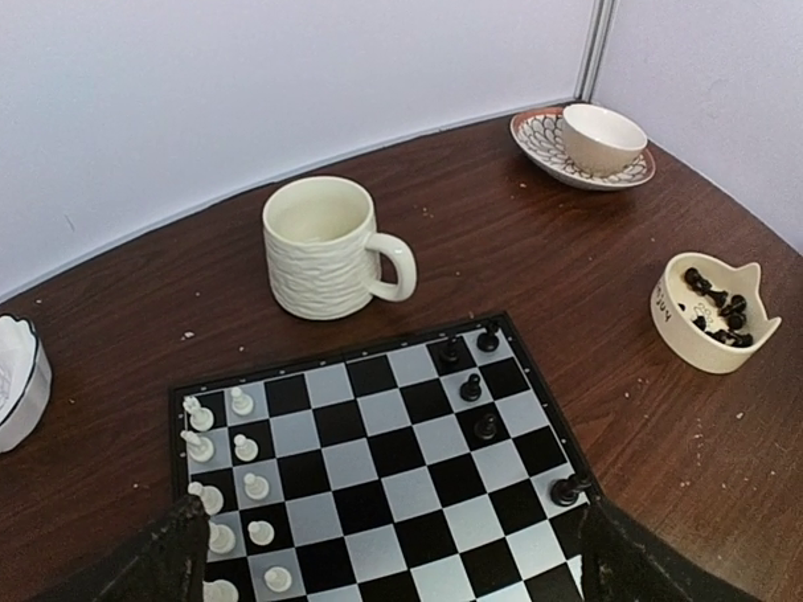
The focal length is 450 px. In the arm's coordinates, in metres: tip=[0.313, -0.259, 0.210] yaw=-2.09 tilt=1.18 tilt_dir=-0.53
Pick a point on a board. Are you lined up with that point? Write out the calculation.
Board: at (389, 503)
Where the gripper would land if it went straight down: (388, 597)
Gap right in the image ~ 0.000 m
Gap up in the image ~ 0.061 m
Image right, in the arm's axes = (cos(yaw), sin(yaw)) = (cos(-2.09), sin(-2.09)) = (-0.496, -0.868)
Image up, in the arm's axes = (-sin(yaw), cos(yaw)) = (0.868, -0.496)
Move = gap right * image right + gap up * image up = 0.000 * (-0.496, -0.868) + 0.061 * (0.868, -0.496) = (0.053, -0.030) m
New position = tip + move = (0.313, -0.259) + (0.053, -0.030) = (0.366, -0.289) m
Distance to move = sqrt(0.053**2 + (-0.030)**2) = 0.061 m
Lined up (within 0.02 m)? 0.061 >= 0.02, so no
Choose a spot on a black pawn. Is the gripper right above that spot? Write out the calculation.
Black pawn: at (566, 490)
Where the gripper would land if it went straight down: (388, 597)
Gap right in the image ~ 0.113 m
Gap up in the image ~ 0.059 m
Image right, in the arm's axes = (cos(yaw), sin(yaw)) = (cos(-2.09), sin(-2.09)) = (-0.496, -0.868)
Image up, in the arm's axes = (-sin(yaw), cos(yaw)) = (0.868, -0.496)
Move = gap right * image right + gap up * image up = 0.113 * (-0.496, -0.868) + 0.059 * (0.868, -0.496) = (-0.005, -0.127) m
New position = tip + move = (0.313, -0.259) + (-0.005, -0.127) = (0.308, -0.386) m
Distance to move = sqrt((-0.005)**2 + (-0.127)**2) = 0.127 m
Lined up (within 0.02 m)? 0.127 >= 0.02, so no
